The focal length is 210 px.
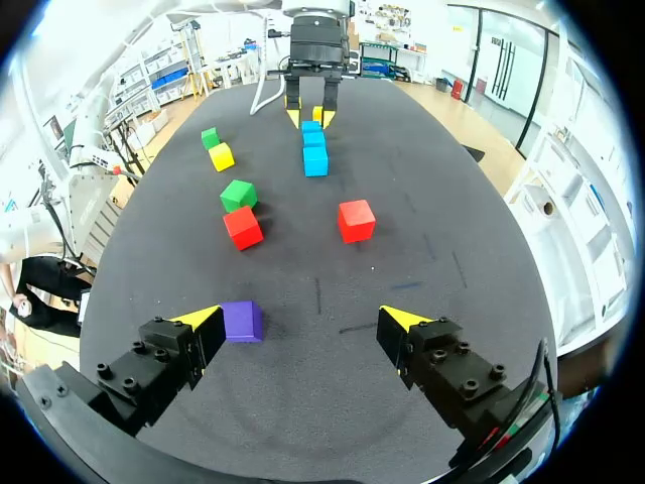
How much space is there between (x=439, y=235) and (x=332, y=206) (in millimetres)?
138

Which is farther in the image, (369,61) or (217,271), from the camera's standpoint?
(369,61)

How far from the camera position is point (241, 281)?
7.90 inches

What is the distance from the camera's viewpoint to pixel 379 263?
0.206 metres

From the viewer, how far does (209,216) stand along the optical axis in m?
0.252

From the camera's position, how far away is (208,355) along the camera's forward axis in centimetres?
8.4

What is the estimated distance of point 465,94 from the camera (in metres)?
2.646

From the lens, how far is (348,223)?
199mm

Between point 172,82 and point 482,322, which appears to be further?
point 172,82

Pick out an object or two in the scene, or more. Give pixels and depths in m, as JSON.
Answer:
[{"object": "purple cube", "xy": [242, 322], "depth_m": 0.148}]

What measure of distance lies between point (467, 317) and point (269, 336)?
0.650 ft

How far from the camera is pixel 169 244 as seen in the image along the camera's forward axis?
9.06 inches

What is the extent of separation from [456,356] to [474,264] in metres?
0.203

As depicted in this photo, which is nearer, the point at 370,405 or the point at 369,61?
the point at 370,405

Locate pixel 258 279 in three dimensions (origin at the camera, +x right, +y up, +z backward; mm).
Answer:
(-49, -44, -201)

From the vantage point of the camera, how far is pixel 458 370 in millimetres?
45

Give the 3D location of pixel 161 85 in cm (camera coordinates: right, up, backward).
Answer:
(-299.2, 305.1, -273.3)

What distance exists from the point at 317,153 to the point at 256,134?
17.2 centimetres
